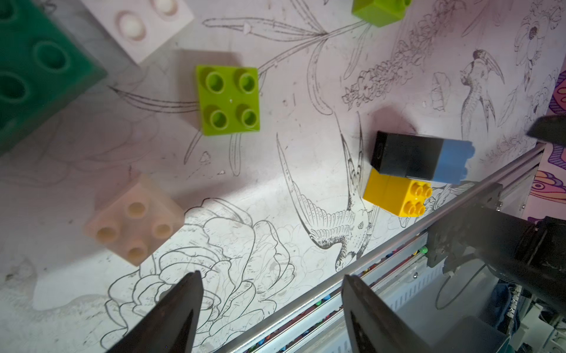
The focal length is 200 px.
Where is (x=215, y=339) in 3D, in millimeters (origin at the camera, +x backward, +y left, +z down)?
(-167, 50, 131)

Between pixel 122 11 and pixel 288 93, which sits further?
pixel 288 93

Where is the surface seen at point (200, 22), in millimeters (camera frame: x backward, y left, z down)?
(-105, 39, -75)

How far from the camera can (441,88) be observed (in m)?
0.214

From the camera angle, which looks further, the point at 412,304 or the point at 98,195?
the point at 412,304

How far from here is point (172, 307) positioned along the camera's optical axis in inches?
2.72

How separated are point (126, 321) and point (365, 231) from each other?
0.220 meters

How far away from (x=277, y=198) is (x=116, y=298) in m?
0.119

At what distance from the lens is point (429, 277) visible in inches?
12.74

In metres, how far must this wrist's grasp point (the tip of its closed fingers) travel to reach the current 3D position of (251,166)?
0.073

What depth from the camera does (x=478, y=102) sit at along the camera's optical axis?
257mm

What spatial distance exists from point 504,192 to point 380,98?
406 millimetres

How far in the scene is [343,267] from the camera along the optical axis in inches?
8.68

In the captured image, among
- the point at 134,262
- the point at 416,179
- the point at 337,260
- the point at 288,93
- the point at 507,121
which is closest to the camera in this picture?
the point at 134,262

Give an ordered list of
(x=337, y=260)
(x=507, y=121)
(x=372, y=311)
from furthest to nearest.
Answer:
(x=507, y=121) > (x=337, y=260) > (x=372, y=311)

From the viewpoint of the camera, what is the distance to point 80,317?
0.117 meters

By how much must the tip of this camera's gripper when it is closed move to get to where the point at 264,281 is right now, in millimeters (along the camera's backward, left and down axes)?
(-78, 9, 38)

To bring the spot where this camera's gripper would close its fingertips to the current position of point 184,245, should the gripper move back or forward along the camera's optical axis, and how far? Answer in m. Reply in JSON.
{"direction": "forward", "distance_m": 0.038}

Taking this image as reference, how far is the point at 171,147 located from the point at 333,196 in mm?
137

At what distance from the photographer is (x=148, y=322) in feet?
0.203

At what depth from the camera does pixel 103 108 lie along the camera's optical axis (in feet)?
0.319

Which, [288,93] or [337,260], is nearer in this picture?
[288,93]

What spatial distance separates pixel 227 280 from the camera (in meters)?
0.156

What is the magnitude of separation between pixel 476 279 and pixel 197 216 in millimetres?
624

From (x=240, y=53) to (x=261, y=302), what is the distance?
7.31 inches

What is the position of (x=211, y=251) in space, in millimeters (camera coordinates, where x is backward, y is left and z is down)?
(-143, 45, 53)

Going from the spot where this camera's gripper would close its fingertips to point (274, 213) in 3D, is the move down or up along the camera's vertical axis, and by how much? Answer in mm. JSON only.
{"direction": "up", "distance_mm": 20}
